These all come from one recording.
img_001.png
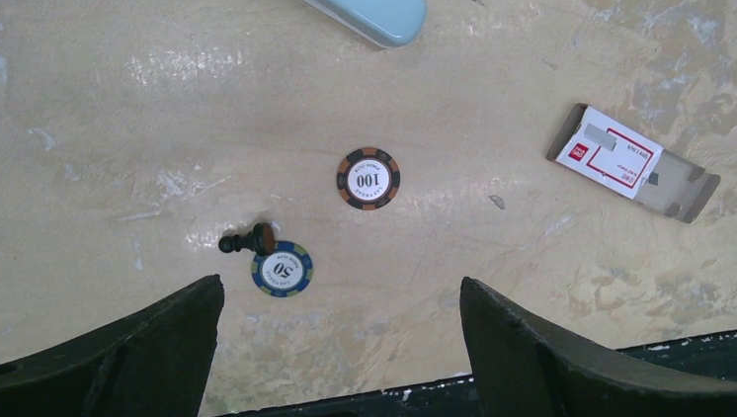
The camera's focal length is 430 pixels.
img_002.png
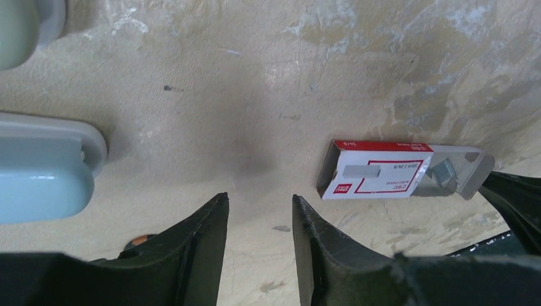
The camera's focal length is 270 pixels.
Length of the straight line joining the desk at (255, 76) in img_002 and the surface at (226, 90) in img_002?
1.6 cm
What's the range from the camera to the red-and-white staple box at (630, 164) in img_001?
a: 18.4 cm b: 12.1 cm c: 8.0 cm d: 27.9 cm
d
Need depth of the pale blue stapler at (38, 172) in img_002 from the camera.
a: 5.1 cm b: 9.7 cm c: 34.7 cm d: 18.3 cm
b
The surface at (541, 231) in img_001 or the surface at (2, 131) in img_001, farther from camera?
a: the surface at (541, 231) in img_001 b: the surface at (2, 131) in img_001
a
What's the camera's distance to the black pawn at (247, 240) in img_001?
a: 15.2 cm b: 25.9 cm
b
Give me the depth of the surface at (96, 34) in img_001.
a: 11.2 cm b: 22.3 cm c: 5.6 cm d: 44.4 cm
b
